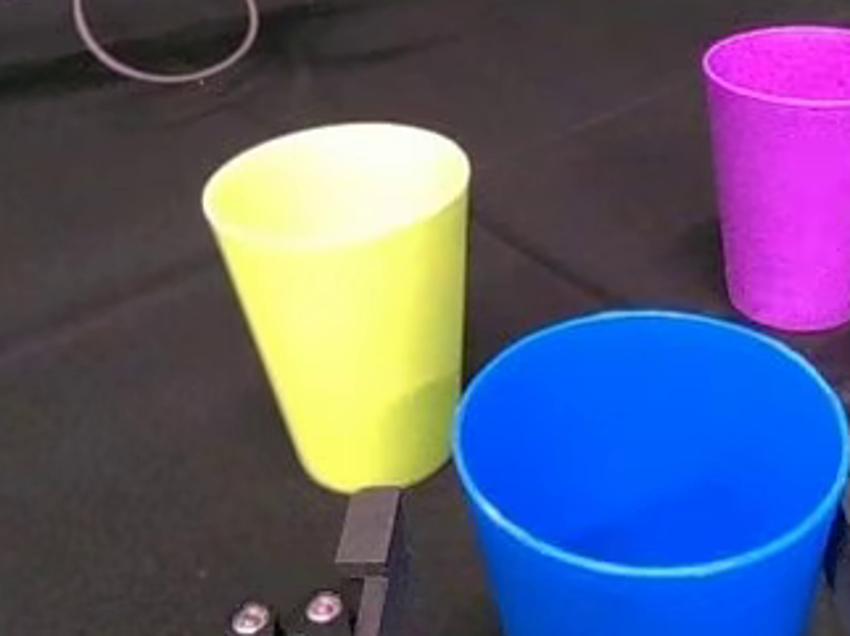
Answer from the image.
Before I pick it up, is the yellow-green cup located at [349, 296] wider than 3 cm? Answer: Yes
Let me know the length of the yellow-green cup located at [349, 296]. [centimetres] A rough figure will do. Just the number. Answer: 10
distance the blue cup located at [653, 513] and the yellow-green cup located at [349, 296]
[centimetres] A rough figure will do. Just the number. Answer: 8
